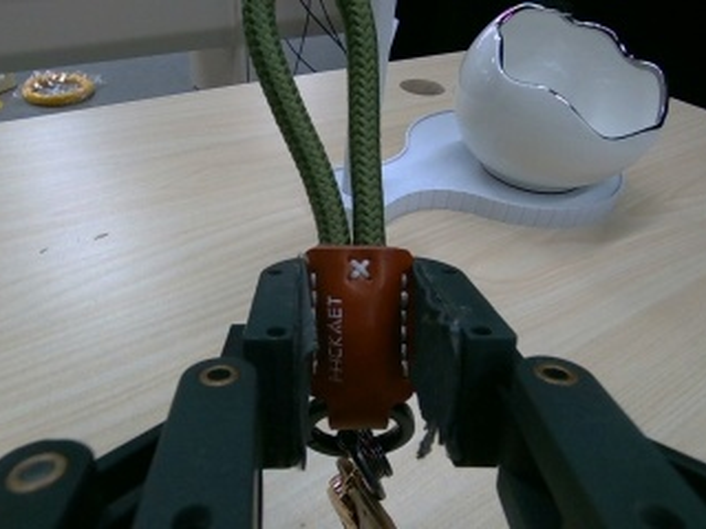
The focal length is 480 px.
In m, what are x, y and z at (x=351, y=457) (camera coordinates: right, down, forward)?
(0.000, 0.041, 0.101)

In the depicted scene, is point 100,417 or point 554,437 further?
point 100,417

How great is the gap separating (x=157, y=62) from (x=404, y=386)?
2.41m

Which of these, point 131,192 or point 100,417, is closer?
point 100,417

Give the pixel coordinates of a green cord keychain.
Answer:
[356,320]

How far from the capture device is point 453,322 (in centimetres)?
8.0

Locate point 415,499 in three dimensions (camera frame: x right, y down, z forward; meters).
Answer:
(0.024, 0.091, 0.186)

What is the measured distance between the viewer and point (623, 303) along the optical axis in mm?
292

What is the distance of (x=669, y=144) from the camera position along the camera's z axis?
0.47m

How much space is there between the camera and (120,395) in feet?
0.67

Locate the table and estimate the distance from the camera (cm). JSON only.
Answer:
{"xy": [54, 289], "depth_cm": 24.6}

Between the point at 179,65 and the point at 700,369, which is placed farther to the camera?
the point at 179,65

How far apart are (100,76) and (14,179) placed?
1.98m

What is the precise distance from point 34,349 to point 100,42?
4.621ft

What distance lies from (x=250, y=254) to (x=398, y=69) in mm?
372

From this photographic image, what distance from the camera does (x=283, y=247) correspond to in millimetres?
296

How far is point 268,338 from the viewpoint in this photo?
2.90 inches

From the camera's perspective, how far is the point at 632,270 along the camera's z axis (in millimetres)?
318

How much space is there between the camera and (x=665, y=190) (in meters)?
0.40
